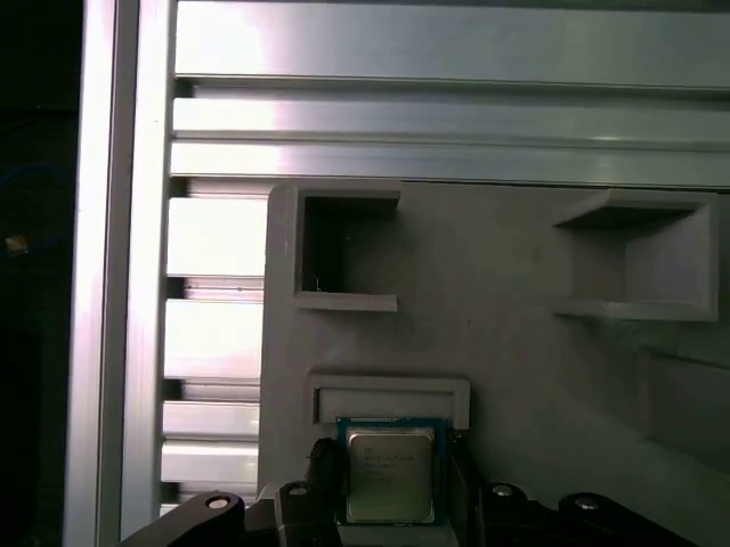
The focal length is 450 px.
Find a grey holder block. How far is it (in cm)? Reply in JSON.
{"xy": [645, 245], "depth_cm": 15.5}
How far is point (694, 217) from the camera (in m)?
0.13
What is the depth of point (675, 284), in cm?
14.0
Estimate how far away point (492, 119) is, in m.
0.18
